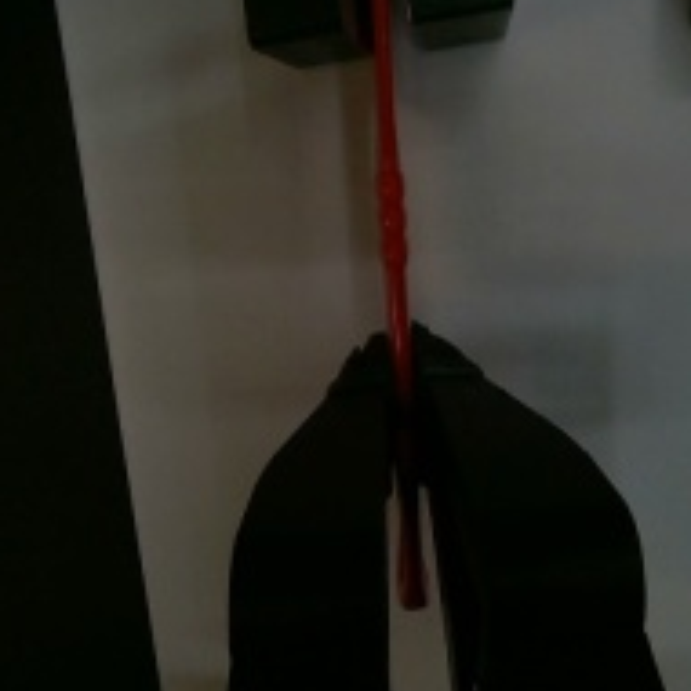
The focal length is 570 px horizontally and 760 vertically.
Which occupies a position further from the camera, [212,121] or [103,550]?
[103,550]

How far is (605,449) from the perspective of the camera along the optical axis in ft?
0.482

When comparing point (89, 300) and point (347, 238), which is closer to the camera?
point (347, 238)

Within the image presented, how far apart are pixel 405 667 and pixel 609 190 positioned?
0.388ft

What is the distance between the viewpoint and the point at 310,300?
15.5 centimetres

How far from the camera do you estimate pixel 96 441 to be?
0.180m

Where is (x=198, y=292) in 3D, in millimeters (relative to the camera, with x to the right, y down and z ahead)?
(-41, -11, 162)

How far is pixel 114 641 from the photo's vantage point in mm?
196

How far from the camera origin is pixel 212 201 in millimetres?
156

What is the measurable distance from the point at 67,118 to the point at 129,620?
119 millimetres

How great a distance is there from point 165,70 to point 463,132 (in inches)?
3.12

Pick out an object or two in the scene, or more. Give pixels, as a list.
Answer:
- blade [383, 96]

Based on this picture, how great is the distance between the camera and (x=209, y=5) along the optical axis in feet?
0.474

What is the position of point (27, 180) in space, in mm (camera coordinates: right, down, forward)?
(-91, -36, 166)

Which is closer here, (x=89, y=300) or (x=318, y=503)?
(x=318, y=503)

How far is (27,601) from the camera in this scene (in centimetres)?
20.0

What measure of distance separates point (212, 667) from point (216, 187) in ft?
0.380

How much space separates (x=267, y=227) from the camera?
154 millimetres
